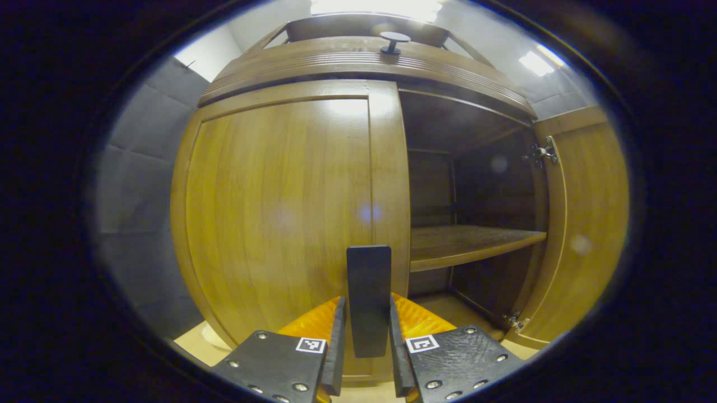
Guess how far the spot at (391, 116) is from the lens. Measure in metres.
About 0.161 metres.

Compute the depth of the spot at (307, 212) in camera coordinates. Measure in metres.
Around 0.158 metres.

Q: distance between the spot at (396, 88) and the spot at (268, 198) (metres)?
That's roughly 0.199 metres.

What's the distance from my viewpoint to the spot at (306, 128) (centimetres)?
About 15.9 centimetres from the camera.

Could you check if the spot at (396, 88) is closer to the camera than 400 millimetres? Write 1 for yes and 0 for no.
1

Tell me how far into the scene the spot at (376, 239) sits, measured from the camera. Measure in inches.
Roughly 6.2 inches from the viewpoint.

